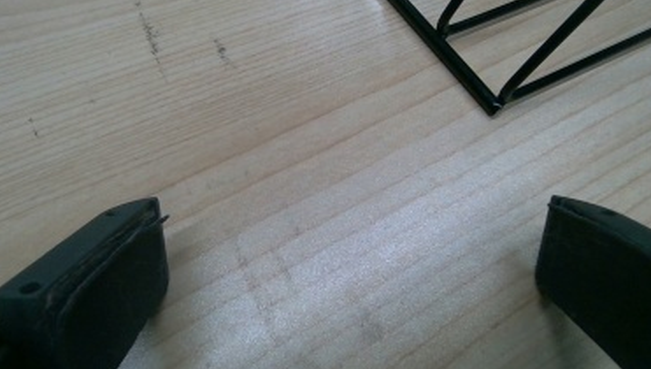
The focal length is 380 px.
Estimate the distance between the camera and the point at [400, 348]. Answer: Approximately 0.090 meters.
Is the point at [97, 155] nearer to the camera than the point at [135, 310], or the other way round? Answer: The point at [135, 310] is the nearer one.
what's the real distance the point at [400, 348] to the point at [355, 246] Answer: 0.027 meters
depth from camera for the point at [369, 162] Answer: About 0.113 meters.
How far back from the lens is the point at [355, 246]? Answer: 0.101 meters from the camera.
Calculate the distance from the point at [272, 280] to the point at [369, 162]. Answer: Approximately 0.044 meters.
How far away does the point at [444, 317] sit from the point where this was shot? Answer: Depth: 0.093 meters.
